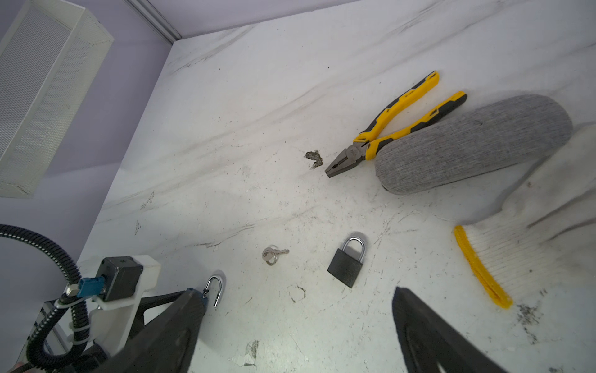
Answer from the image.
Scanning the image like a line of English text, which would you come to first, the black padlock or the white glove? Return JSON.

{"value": "the black padlock"}

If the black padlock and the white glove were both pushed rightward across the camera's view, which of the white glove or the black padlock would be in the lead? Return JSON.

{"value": "the white glove"}

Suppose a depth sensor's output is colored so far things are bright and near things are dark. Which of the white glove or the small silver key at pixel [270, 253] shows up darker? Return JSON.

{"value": "the white glove"}

